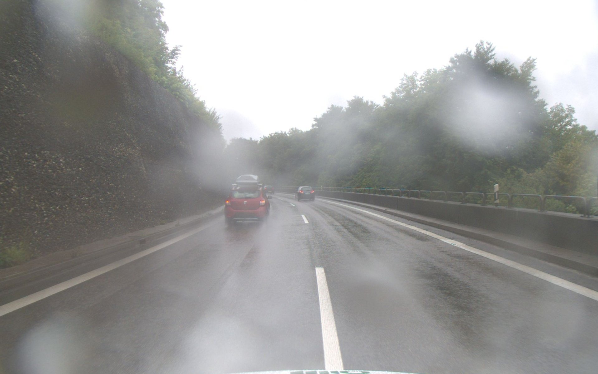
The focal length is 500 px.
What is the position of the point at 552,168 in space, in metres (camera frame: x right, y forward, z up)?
(13.32, 26.88, 0.81)

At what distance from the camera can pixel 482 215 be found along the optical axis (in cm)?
1620

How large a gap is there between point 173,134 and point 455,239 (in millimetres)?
15381

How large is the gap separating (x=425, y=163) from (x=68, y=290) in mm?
36298

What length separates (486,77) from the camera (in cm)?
3780

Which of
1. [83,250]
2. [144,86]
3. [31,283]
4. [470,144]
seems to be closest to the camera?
[31,283]

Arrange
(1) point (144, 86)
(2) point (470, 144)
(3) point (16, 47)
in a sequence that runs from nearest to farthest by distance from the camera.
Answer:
(3) point (16, 47)
(1) point (144, 86)
(2) point (470, 144)

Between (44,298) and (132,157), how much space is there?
10.8 m

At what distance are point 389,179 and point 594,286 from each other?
139 feet

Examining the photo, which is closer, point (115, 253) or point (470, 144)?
point (115, 253)

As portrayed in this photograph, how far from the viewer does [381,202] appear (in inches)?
1354

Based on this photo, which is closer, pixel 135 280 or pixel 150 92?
pixel 135 280

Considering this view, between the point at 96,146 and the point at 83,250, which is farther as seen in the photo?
the point at 96,146

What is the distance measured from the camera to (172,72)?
3078cm

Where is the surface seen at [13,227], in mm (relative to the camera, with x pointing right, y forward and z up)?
(-5280, 9147, -756)

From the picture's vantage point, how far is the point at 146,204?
17320 millimetres

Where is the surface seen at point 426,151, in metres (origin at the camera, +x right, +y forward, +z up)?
(10.16, 41.60, 2.57)

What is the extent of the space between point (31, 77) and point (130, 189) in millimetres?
5142

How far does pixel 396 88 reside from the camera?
5187cm

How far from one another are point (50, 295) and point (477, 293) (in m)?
6.15

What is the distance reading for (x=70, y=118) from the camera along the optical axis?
13.0m

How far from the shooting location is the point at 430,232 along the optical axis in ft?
54.9

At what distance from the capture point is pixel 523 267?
9.38 meters
